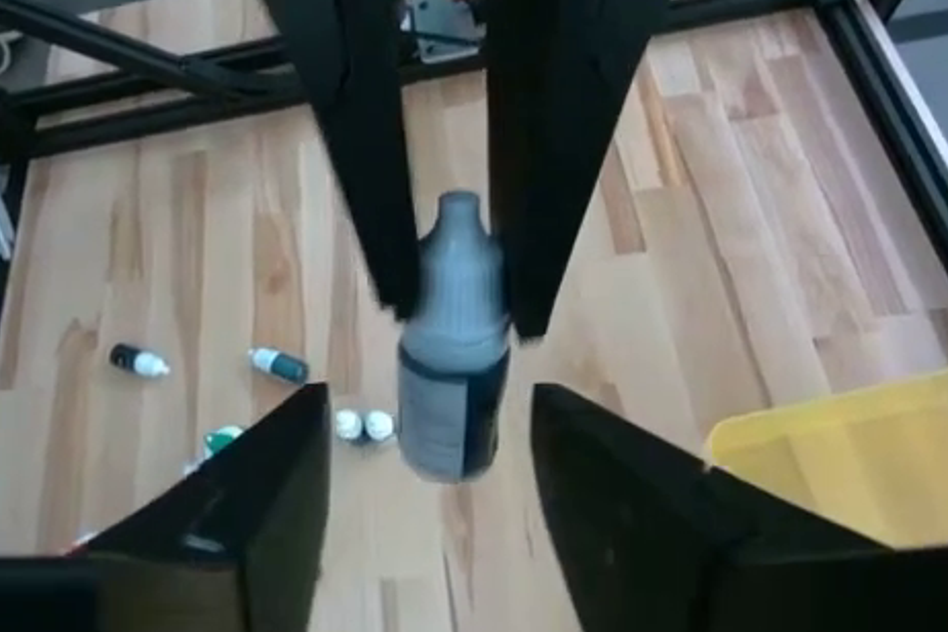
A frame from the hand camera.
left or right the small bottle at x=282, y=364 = left
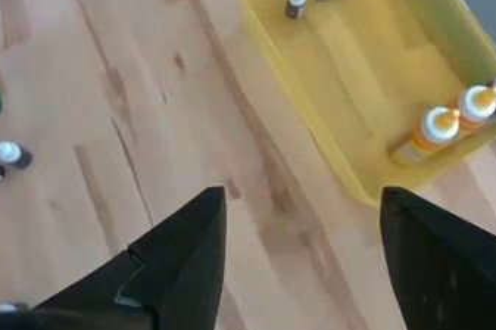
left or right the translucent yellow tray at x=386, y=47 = right
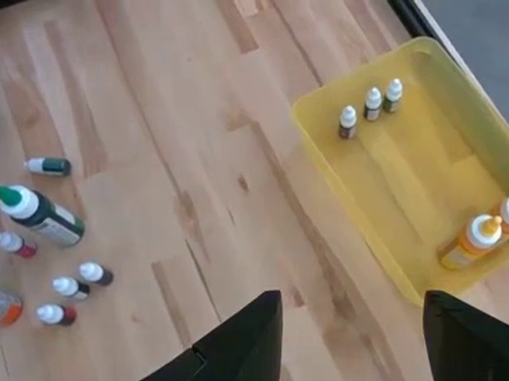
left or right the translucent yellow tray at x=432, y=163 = right
